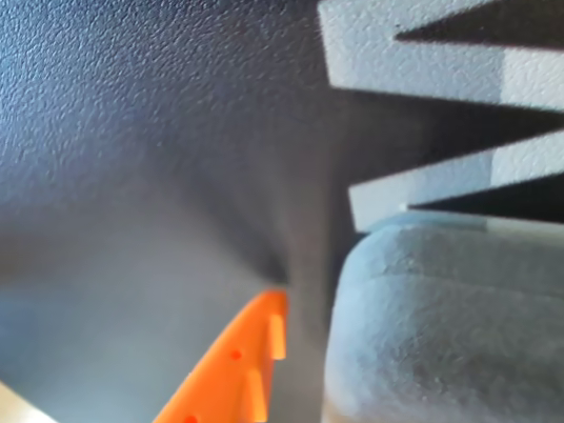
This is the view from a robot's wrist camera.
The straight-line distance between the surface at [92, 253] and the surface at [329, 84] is 15 cm.
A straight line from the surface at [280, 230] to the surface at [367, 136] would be 5 cm long.
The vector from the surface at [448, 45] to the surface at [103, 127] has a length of 12 cm.
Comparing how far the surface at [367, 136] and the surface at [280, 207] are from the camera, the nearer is the surface at [367, 136].
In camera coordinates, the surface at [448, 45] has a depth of 7 cm.
